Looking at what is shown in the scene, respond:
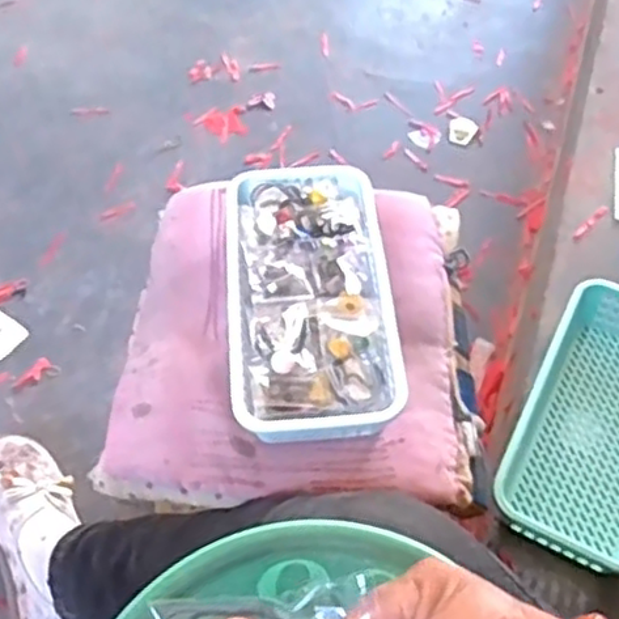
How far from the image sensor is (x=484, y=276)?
1093 millimetres

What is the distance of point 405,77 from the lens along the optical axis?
1344 mm

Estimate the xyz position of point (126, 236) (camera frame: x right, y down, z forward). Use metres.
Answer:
(-0.253, -0.101, 1.113)

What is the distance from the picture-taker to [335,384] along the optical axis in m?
0.615

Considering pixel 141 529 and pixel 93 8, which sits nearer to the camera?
pixel 141 529

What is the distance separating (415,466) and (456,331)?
14.9 centimetres

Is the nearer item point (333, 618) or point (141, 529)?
point (333, 618)

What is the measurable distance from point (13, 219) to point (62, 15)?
49.7 centimetres

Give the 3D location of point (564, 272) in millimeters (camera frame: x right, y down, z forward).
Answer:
(270, -39, 854)

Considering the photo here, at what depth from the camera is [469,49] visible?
141.4 centimetres

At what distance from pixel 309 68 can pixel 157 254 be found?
73.1cm

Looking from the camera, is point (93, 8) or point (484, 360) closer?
point (484, 360)

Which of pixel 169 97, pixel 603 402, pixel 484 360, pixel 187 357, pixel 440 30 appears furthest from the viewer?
pixel 440 30

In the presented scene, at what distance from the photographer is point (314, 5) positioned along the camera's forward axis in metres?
1.472

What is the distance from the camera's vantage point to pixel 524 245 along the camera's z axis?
1.135m

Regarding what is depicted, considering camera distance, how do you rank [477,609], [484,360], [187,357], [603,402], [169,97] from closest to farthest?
1. [477,609]
2. [187,357]
3. [603,402]
4. [484,360]
5. [169,97]

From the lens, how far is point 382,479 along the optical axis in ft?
1.947

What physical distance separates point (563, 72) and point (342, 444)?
3.303 feet

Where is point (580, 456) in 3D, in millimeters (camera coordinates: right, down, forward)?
(242, 131, 725)

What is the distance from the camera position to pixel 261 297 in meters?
0.665

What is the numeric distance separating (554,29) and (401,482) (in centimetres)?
112.2

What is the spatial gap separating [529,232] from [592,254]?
0.288 metres

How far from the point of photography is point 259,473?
0.607 metres
